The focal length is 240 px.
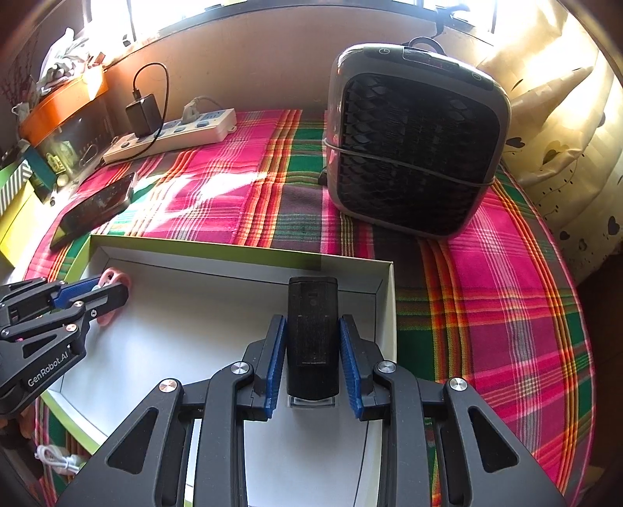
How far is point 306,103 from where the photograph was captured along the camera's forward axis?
1.180 ft

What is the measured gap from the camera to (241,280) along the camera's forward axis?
154mm

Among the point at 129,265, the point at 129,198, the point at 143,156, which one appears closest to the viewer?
the point at 129,265

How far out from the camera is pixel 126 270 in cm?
16.2

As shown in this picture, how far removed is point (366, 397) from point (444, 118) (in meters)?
0.136

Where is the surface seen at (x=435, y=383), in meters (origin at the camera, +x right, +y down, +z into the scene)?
(0.045, 0.044, 0.070)

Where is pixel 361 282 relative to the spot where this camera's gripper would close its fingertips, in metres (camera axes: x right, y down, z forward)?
(0.029, -0.024, 0.009)

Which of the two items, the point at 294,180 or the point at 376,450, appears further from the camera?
the point at 294,180

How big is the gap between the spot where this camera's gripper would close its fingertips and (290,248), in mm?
65

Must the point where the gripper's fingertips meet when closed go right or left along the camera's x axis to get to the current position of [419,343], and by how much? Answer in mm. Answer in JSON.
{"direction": "right", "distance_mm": 66}

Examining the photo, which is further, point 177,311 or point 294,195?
point 294,195

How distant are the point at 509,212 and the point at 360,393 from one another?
27.2 cm

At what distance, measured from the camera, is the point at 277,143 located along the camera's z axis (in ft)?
0.885

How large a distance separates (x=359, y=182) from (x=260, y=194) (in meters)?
0.098

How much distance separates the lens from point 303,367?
0.319 ft

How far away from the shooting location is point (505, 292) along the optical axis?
0.146 meters

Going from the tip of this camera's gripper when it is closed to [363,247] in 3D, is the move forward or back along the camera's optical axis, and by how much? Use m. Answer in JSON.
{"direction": "forward", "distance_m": 0.044}

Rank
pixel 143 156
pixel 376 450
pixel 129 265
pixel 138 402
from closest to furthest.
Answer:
pixel 376 450
pixel 138 402
pixel 129 265
pixel 143 156

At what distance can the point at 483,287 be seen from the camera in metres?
0.150

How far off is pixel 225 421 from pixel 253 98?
0.466 metres

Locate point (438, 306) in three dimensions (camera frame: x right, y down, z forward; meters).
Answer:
(0.087, 0.030, 0.143)

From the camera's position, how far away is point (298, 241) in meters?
0.177

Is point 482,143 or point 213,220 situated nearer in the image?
point 482,143

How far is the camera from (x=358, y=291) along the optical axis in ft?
0.475

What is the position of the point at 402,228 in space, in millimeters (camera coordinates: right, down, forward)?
(68, -24, 164)

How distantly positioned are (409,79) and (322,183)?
0.443 feet

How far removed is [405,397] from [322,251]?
12.2 centimetres
